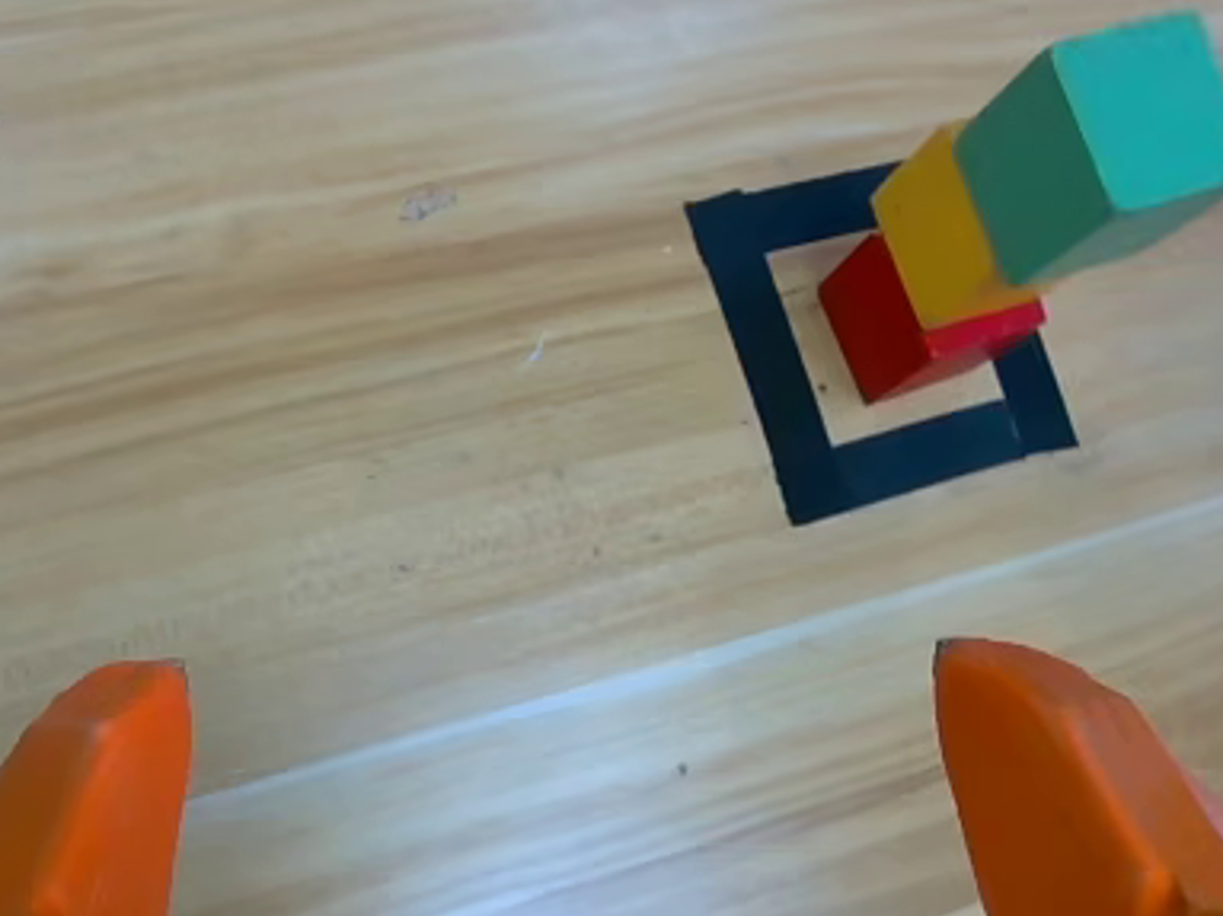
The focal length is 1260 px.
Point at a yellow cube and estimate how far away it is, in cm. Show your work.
Location: (927, 218)
Opposite edges: (910, 157), (982, 313)
Span in pixels = √((982 - 910)² + (313 - 157)²) = 172 px
Physical span ≈ 4.5 cm
Depth = focal length × physical span / span in pixels = 1260 × 4.5 / 172 = 33.0 cm
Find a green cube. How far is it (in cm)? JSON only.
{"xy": [1119, 135], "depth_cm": 26.4}
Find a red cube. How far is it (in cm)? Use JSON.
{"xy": [892, 352], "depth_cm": 35.4}
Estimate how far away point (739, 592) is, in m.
0.359
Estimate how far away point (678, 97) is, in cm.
38.2
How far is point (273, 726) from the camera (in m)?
0.329
